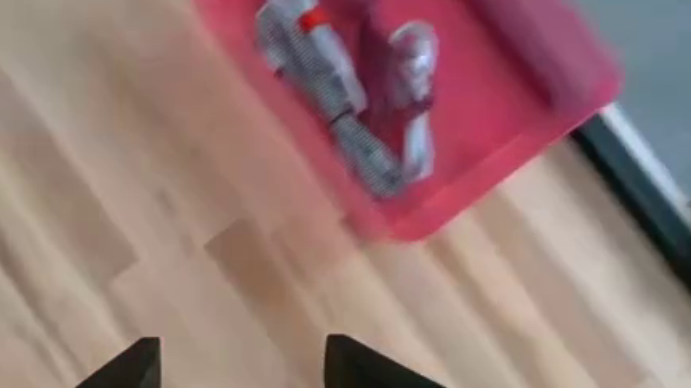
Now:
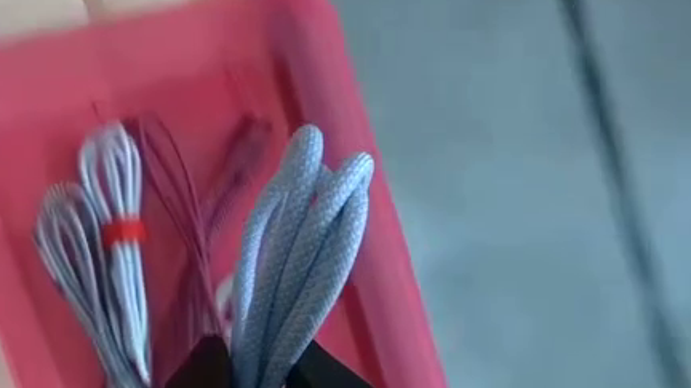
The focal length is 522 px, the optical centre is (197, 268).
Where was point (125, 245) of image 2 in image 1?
[318, 29]
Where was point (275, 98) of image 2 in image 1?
out of view
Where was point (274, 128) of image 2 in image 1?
out of view
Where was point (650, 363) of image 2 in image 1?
out of view
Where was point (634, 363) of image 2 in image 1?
out of view
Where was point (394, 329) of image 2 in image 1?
[535, 33]
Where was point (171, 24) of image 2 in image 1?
out of view
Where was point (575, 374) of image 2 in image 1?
out of view
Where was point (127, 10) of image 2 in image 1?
out of view
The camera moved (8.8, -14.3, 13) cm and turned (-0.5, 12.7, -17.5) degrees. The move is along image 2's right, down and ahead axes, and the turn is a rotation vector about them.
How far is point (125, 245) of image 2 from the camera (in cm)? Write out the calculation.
Match in image 1: (318, 29)
Lens distortion: small
Corrected for the turn = (318, 29) rotated by (0.5, -12.7, 17.5) degrees = (266, 62)
Parallax in y = 62 - 245 = -183 px
Pixels from centre = 62 - 268 = -206 px
Depth = (focal length * move down - pixels from centre * move ahead) / parallax = (522 * (-14.3) - (-206) * 13) / (-183) = (-7464.6 - (-2678)) / (-183) = -4786.6 / (-183) = 26.2 cm
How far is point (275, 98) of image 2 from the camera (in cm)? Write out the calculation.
Match in image 1: out of view, so can't triangulate
Depth by eye ~ 30.2 cm
